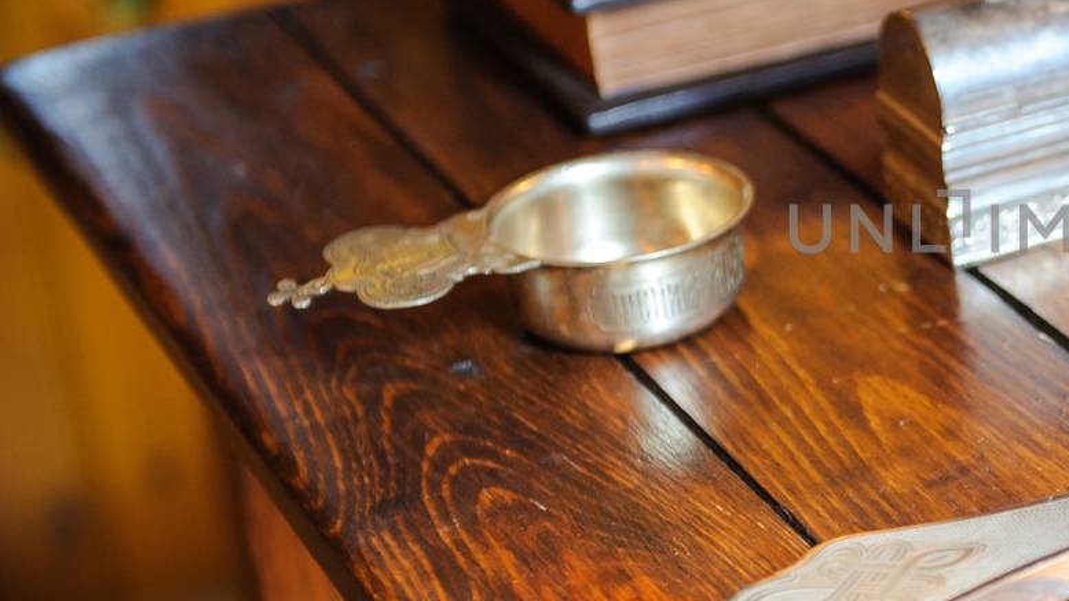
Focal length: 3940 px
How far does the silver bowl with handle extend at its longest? 5.4 in
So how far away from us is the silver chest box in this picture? 45.9 in
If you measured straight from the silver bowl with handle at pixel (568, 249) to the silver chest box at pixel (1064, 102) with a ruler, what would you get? 6.3 in
